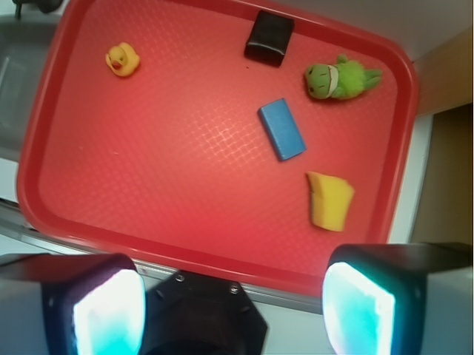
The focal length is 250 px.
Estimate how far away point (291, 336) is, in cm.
27.8
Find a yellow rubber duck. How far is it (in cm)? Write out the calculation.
Pixel: (122, 59)
Opposite edges: (111, 68), (134, 50)
Span in pixels = √((134 − 111)² + (68 − 50)²) = 29 px
Actual span ≈ 3.1 cm
Depth = focal length × actual span ÷ span in pixels = 250 × 3.1 ÷ 29 = 26.7 cm
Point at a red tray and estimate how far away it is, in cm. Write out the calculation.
Pixel: (152, 166)
Opposite edges: (38, 92), (401, 175)
Span in pixels = √((401 − 38)² + (175 − 92)²) = 372 px
Actual span ≈ 41.3 cm
Depth = focal length × actual span ÷ span in pixels = 250 × 41.3 ÷ 372 = 27.8 cm
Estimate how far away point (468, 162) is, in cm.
22.5
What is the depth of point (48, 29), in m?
0.263
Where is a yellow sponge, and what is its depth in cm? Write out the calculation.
Pixel: (331, 192)
Opposite edges: (321, 227), (332, 176)
Span in pixels = √((332 − 321)² + (227 − 176)²) = 52 px
Actual span ≈ 5.3 cm
Depth = focal length × actual span ÷ span in pixels = 250 × 5.3 ÷ 52 = 25.5 cm
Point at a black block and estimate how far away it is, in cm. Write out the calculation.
Pixel: (269, 40)
Opposite edges: (262, 61), (276, 15)
Span in pixels = √((276 − 262)² + (61 − 15)²) = 48 px
Actual span ≈ 5.0 cm
Depth = focal length × actual span ÷ span in pixels = 250 × 5.0 ÷ 48 = 26.0 cm
